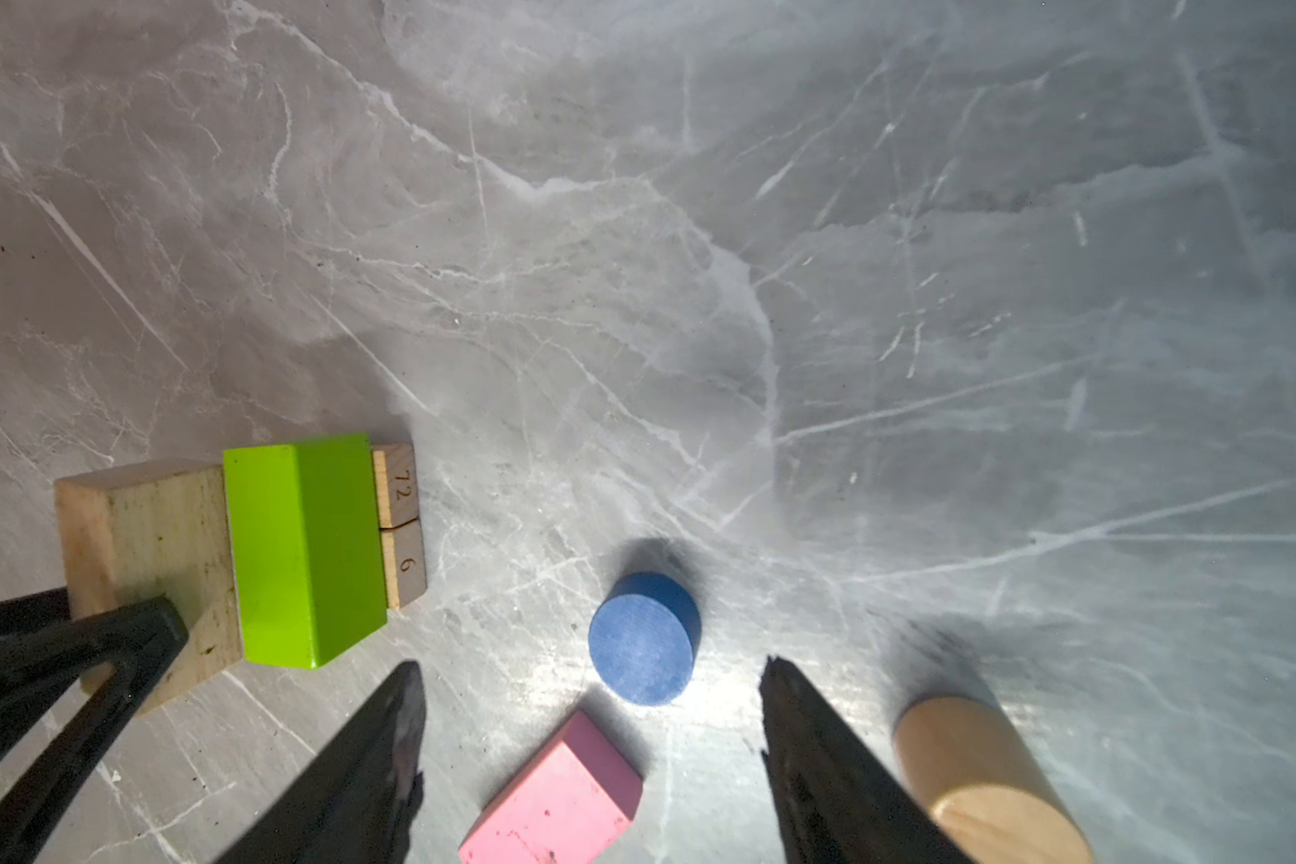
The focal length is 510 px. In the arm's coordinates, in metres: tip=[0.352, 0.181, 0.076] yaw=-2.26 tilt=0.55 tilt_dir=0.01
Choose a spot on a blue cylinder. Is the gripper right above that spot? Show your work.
Blue cylinder: at (643, 632)
Spot straight below the gripper: (659, 576)
Error right in the image ≈ -0.003 m
Error up in the image ≈ -0.012 m
Image right, in the arm's axes = (cos(yaw), sin(yaw)) = (cos(-2.26), sin(-2.26)) = (-0.636, -0.772)
Image up, in the arm's axes = (-sin(yaw), cos(yaw)) = (0.772, -0.636)
Move = error right · image right + error up · image up = -0.003 · (-0.636, -0.772) + (-0.012) · (0.772, -0.636) = (-0.007, 0.010) m
Goal = tip + move = (0.352, 0.181) + (-0.007, 0.010) = (0.345, 0.191) m
Length of the move = √((-0.007)² + 0.010²) = 0.012 m
Lined up (within 0.02 m)? 0.012 < 0.02, so yes
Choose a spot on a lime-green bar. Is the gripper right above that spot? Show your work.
Lime-green bar: at (301, 488)
Spot straight below the gripper: (659, 576)
Error right in the image ≈ -0.095 m
Error up in the image ≈ 0.024 m
Image right, in the arm's axes = (cos(yaw), sin(yaw)) = (cos(-2.26), sin(-2.26)) = (-0.636, -0.772)
Image up, in the arm's axes = (-sin(yaw), cos(yaw)) = (0.772, -0.636)
Move = error right · image right + error up · image up = -0.095 · (-0.636, -0.772) + 0.024 · (0.772, -0.636) = (0.079, 0.058) m
Goal = tip + move = (0.352, 0.181) + (0.079, 0.058) = (0.431, 0.239) m
Length of the move = √(0.079² + 0.058²) = 0.098 m
Lined up (within 0.02 m)? 0.098 ≥ 0.02, so no
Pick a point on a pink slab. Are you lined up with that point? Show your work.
Pink slab: at (567, 805)
Spot straight below the gripper: (659, 576)
Error right in the image ≈ -0.026 m
Error up in the image ≈ -0.067 m
Image right, in the arm's axes = (cos(yaw), sin(yaw)) = (cos(-2.26), sin(-2.26)) = (-0.636, -0.772)
Image up, in the arm's axes = (-sin(yaw), cos(yaw)) = (0.772, -0.636)
Move = error right · image right + error up · image up = -0.026 · (-0.636, -0.772) + (-0.067) · (0.772, -0.636) = (-0.035, 0.063) m
Goal = tip + move = (0.352, 0.181) + (-0.035, 0.063) = (0.317, 0.244) m
Length of the move = √((-0.035)² + 0.063²) = 0.072 m
Lined up (within 0.02 m)? 0.072 ≥ 0.02, so no
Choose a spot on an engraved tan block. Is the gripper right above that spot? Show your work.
Engraved tan block: at (140, 516)
Spot straight below the gripper: (659, 576)
Error right in the image ≈ -0.129 m
Error up in the image ≈ 0.018 m
Image right, in the arm's axes = (cos(yaw), sin(yaw)) = (cos(-2.26), sin(-2.26)) = (-0.636, -0.772)
Image up, in the arm's axes = (-sin(yaw), cos(yaw)) = (0.772, -0.636)
Move = error right · image right + error up · image up = -0.129 · (-0.636, -0.772) + 0.018 · (0.772, -0.636) = (0.096, 0.088) m
Goal = tip + move = (0.352, 0.181) + (0.096, 0.088) = (0.448, 0.269) m
Length of the move = √(0.096² + 0.088²) = 0.130 m
Lined up (within 0.02 m)? 0.130 ≥ 0.02, so no
